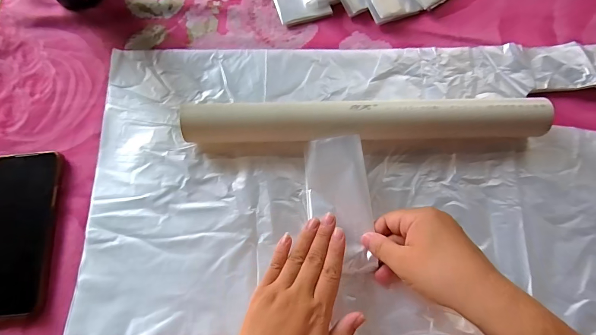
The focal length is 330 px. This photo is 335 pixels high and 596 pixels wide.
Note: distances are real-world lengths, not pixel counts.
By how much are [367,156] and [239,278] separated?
176mm

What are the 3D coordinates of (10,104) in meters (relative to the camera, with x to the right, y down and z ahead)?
(-0.334, -0.074, 0.379)

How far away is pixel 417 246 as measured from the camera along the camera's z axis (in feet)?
0.841

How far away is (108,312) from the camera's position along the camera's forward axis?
304 millimetres

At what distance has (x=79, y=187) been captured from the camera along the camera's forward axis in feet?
1.131

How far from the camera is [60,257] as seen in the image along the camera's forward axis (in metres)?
0.323

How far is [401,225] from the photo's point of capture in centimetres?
28.2

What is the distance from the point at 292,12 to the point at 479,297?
0.349 metres

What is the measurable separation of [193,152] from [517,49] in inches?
14.72

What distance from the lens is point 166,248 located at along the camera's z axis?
0.321 m

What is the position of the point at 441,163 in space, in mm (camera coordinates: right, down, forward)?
(148, -4, 336)

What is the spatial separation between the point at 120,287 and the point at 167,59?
24.7 cm

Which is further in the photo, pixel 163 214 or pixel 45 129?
pixel 45 129

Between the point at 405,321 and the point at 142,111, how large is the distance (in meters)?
0.344

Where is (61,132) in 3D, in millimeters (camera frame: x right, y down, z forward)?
(-264, -39, 364)

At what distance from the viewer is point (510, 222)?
31.9cm

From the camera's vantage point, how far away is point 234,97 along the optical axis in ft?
1.179

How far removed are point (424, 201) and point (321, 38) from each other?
22.2cm

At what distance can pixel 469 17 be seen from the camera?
0.394 metres

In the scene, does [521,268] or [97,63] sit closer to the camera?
[521,268]

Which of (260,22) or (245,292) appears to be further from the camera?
(260,22)
